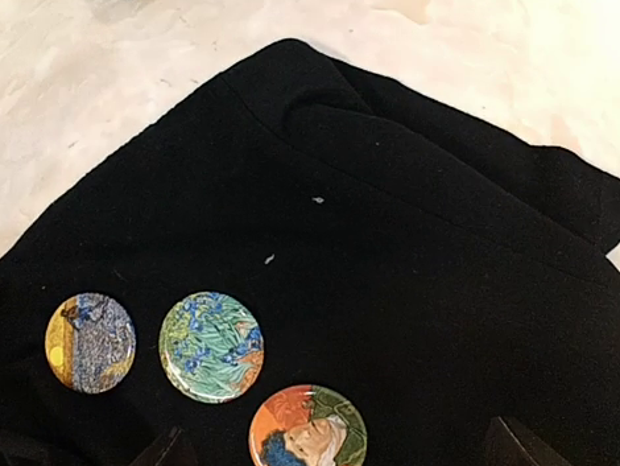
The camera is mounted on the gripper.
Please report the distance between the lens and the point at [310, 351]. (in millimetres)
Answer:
164 millimeters.
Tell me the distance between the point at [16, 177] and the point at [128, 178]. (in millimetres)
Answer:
79 millimeters.
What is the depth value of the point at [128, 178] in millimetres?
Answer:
196 millimeters.
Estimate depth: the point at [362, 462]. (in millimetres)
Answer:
150 millimeters.
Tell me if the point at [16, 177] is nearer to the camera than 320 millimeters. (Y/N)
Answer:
Y.
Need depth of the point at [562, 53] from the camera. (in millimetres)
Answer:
194 millimeters.
